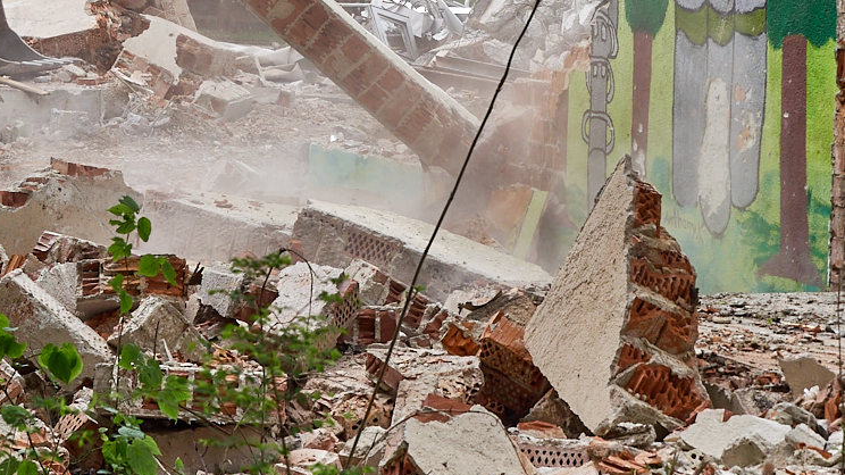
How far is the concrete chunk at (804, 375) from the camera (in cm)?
725.8
